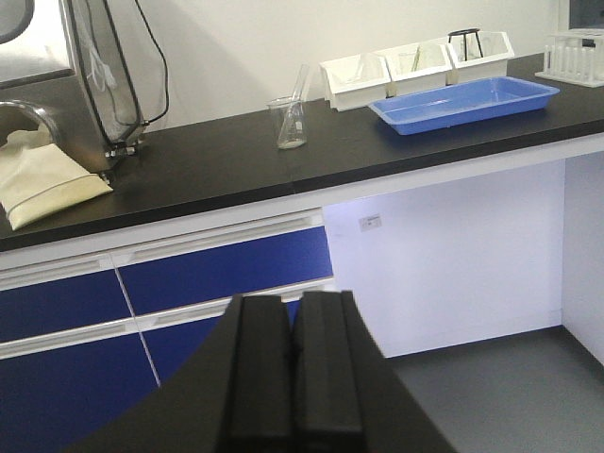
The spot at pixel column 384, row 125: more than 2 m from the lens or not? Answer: no
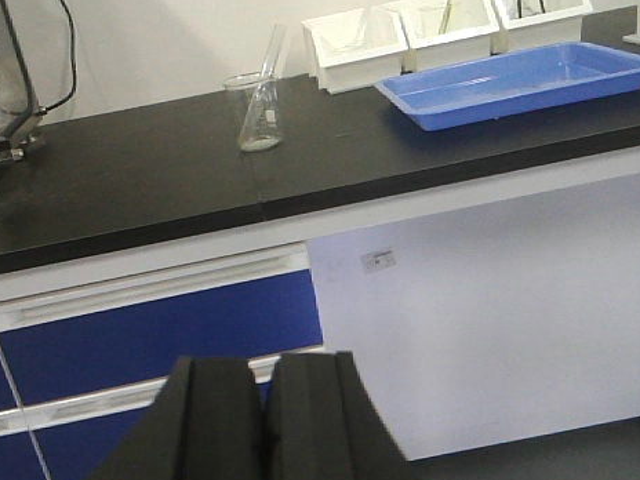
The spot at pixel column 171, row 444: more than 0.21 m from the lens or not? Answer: no
